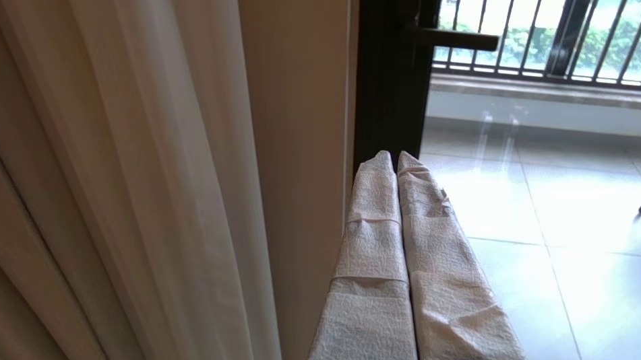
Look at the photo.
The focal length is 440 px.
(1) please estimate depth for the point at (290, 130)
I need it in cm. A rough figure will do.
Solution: 60 centimeters
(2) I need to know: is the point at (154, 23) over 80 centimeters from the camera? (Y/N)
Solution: N
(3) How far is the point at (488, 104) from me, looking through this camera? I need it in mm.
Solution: 2160 millimeters
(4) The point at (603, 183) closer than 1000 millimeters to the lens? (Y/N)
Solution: N
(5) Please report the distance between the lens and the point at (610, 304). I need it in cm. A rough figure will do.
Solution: 142 centimeters
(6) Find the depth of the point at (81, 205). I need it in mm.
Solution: 564 millimeters
